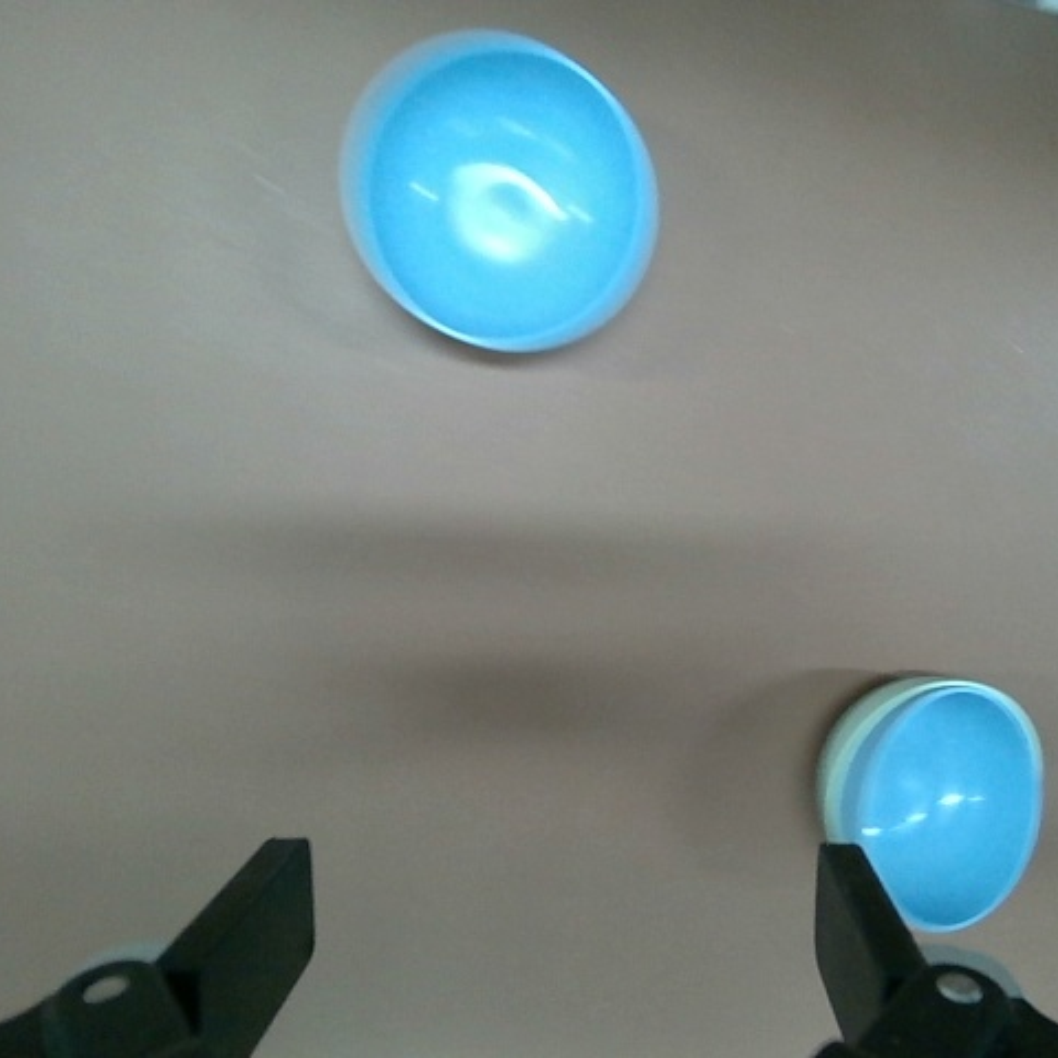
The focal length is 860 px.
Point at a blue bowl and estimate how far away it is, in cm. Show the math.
Position in the image: (499, 199)
Edges: (393, 297), (602, 88)
Size in pixels = √((602 - 393)² + (297 - 88)²) = 296 px
Actual size ≈ 13.9 cm
Distance from the camera = focal length · actual size / size in pixels = 860 · 13.9 / 296 = 40.4 cm
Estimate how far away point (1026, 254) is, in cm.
50.4
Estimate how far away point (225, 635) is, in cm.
44.1
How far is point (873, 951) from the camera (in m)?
0.115
